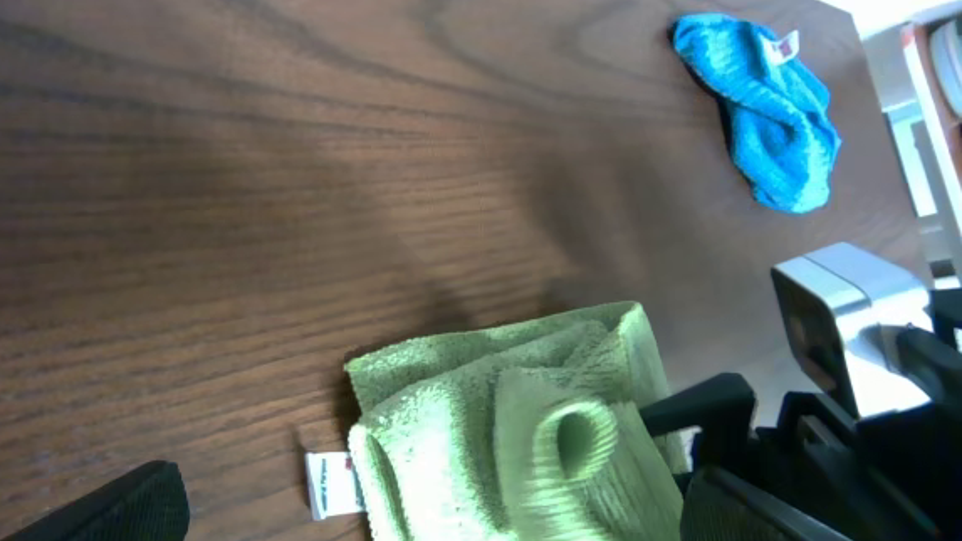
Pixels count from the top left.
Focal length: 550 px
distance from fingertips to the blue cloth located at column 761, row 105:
0.43 m.
